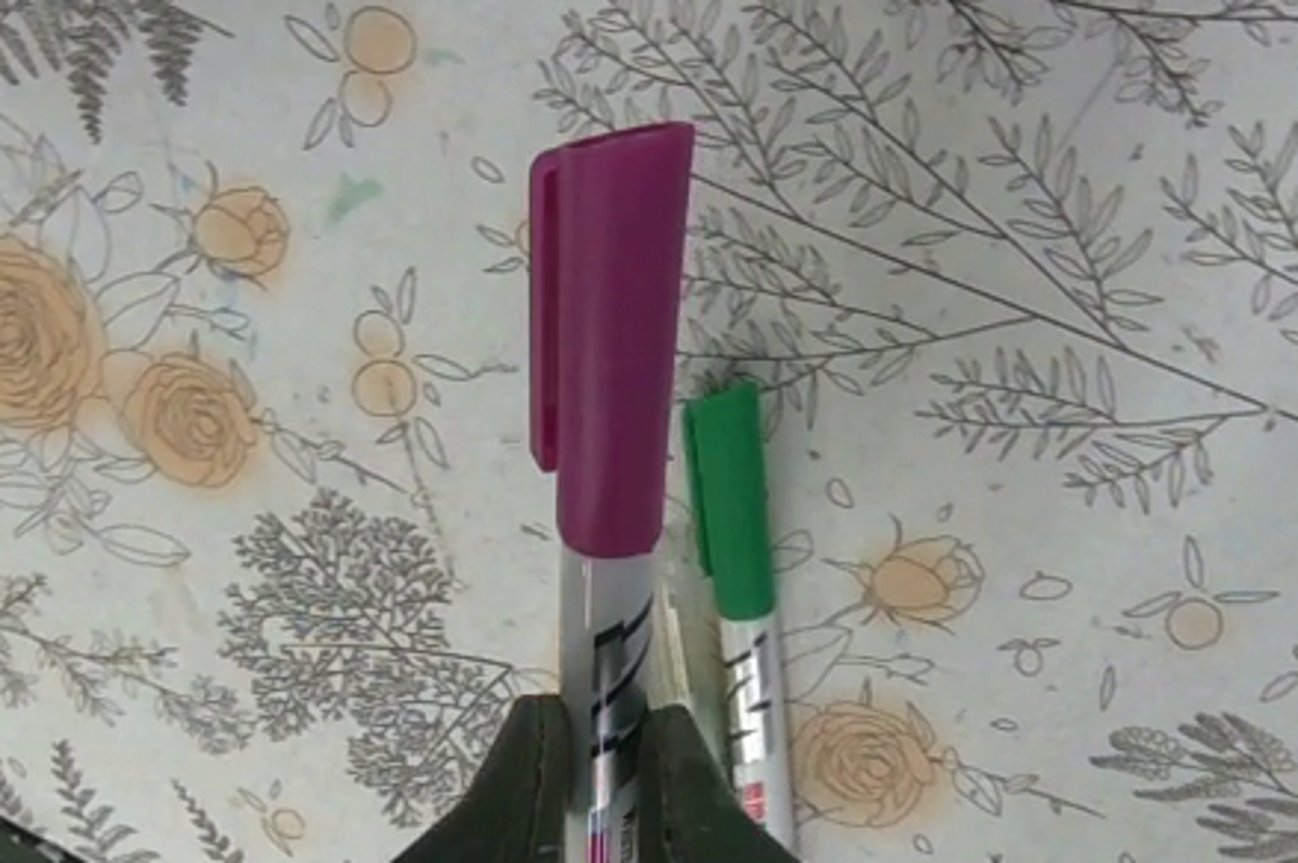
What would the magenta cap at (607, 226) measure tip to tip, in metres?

0.039 meters

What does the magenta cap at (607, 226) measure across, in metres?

0.013 meters

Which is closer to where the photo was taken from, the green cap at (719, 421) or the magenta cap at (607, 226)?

The magenta cap

